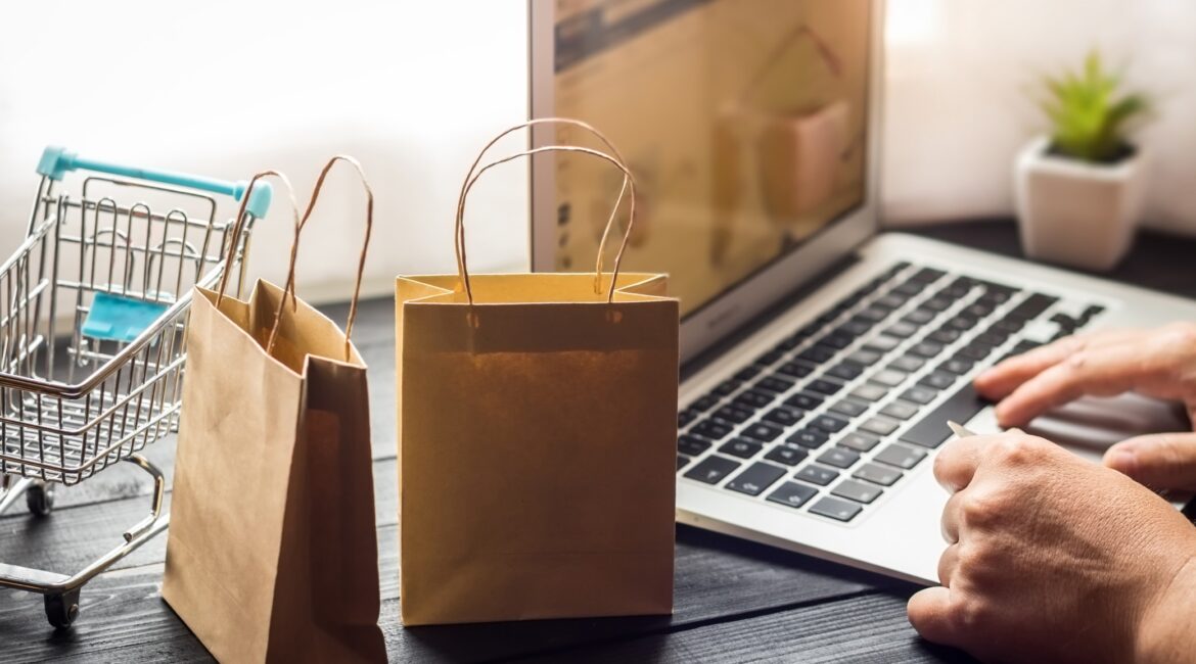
Query: Quick one: depth of the blue cart handle @ (73,162)?
[A] 37.7 inches
[B] 24.7 inches
[C] 16.2 inches
[D] 10.6 inches
Result: A
Query: Between the paper bag handle @ (294,252) and the keyboard key @ (940,417), what's closest to the camera?
[A] the keyboard key
[B] the paper bag handle
Result: B
Query: Find the true width of the white ceramic pot.
[A] 3.1 inches
[B] 1.7 inches
[C] 1.0 inches
Result: A
Query: Pick the nearer of the laptop keyboard and the white ceramic pot.
[A] the laptop keyboard
[B] the white ceramic pot
Result: A
Query: Tell me the distance between the camera and the small kraft paper bag @ (536,437).
[A] 49.7 inches
[B] 33.3 inches
Result: B
Query: Teleop here, how wide is the small kraft paper bag @ (536,437) so I can set the jaws?
[A] 4.5 inches
[B] 8.7 inches
[C] 2.3 inches
Result: A
